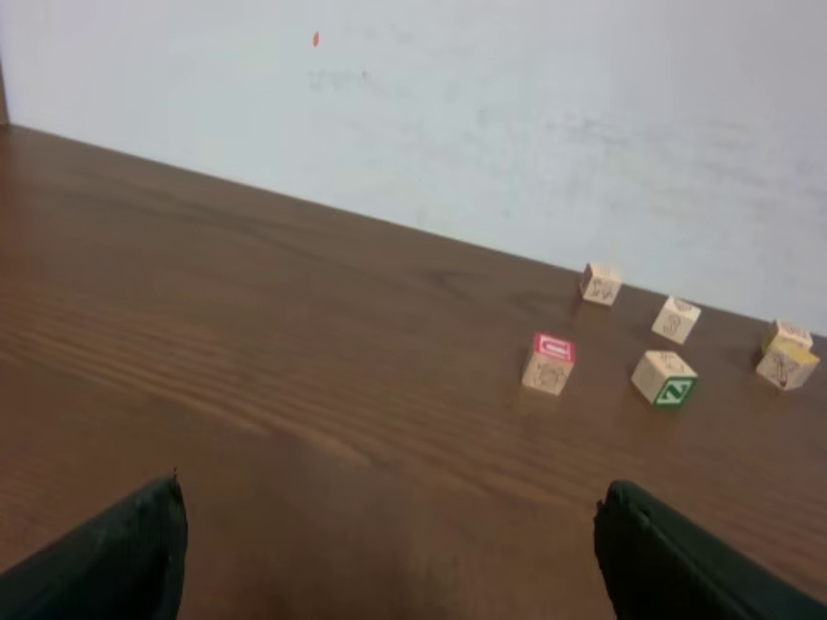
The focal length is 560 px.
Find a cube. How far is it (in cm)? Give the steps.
Pixel: (662, 378)
Edge pixels: (643, 358), (686, 400)
Span in the image = √((686 - 643)² + (400 - 358)²) = 60 px
Physical span ≈ 4.7 cm
Distance = focal length · physical span / span in the image = 560 · 4.7 / 60 = 43.9 cm
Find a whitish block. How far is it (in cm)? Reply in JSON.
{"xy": [677, 316], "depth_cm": 50.7}
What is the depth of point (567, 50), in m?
0.509
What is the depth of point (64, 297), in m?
0.402
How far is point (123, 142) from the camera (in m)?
0.639
